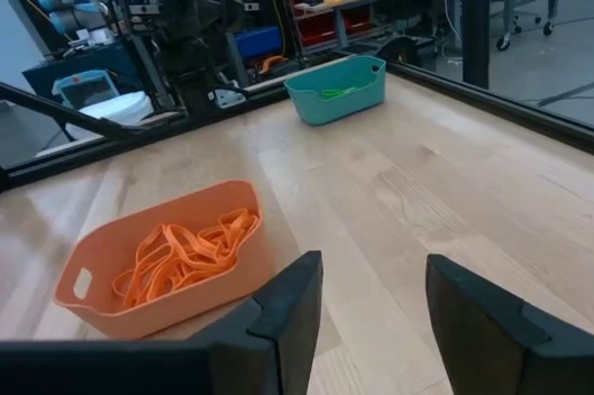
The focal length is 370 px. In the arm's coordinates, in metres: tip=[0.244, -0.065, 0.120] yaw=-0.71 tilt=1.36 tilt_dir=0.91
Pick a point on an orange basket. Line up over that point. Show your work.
Orange basket: pixel (102, 256)
Where the gripper would land: below the image
Gap right in the image ~ -0.249 m
Gap up in the image ~ 0.161 m
Image right, in the arm's axes = (cos(yaw), sin(yaw)) = (cos(-0.71), sin(-0.71)) = (0.758, -0.652)
Image up, in the arm's axes = (-sin(yaw), cos(yaw)) = (0.652, 0.758)
Move = gap right * image right + gap up * image up = -0.249 * (0.758, -0.652) + 0.161 * (0.652, 0.758) = (-0.084, 0.284) m
Goal = tip + move = (0.244, -0.065) + (-0.084, 0.284) = (0.160, 0.219) m
Distance to move = sqrt((-0.084)**2 + 0.284**2) = 0.296 m
Lined up before moving (within 0.02 m)? 0.296 >= 0.02, so no
